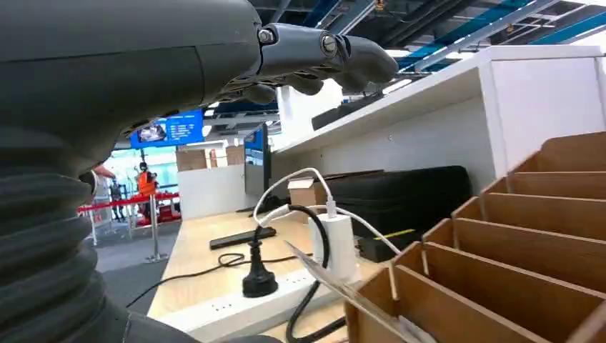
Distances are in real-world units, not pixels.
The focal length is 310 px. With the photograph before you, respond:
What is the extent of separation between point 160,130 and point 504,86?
6.473 meters

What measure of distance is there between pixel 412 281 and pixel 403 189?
37.6 centimetres

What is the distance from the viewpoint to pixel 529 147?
342 mm

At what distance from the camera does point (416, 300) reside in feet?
0.519

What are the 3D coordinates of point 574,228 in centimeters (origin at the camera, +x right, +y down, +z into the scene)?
(12.8, 2.6, 14.5)

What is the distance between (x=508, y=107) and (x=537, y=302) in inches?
11.08

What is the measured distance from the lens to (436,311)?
0.470 feet

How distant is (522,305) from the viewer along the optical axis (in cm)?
12.5

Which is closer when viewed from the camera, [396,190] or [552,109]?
[552,109]

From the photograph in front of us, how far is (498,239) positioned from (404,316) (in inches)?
2.61

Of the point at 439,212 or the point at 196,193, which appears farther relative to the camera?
the point at 196,193

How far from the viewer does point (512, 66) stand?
340mm

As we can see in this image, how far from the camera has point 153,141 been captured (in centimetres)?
593.3

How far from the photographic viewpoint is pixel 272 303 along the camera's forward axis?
298mm

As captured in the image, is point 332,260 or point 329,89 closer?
point 332,260

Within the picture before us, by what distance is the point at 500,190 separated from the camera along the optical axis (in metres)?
0.199

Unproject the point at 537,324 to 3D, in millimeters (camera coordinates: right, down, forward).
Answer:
(92, 60, 121)
